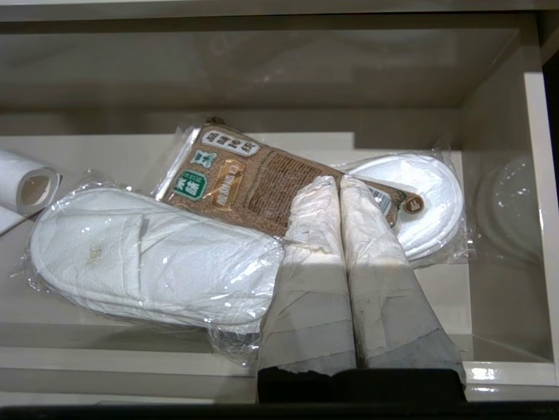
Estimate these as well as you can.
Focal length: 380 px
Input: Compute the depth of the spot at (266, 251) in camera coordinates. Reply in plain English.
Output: The estimated depth of the spot at (266, 251) from the camera is 31.7 cm.
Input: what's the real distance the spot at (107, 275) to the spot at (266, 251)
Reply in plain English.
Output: The distance separating the spot at (107, 275) and the spot at (266, 251) is roughly 14.2 cm.
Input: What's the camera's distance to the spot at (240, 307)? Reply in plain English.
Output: The estimated depth of the spot at (240, 307) from the camera is 30.6 cm.
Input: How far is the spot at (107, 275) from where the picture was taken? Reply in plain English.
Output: The spot at (107, 275) sits 33.9 cm from the camera.
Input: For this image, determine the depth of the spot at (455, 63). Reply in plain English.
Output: The camera sees the spot at (455, 63) at a depth of 34.2 cm.
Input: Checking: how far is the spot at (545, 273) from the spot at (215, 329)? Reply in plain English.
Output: The spot at (545, 273) and the spot at (215, 329) sit about 26.1 cm from each other.
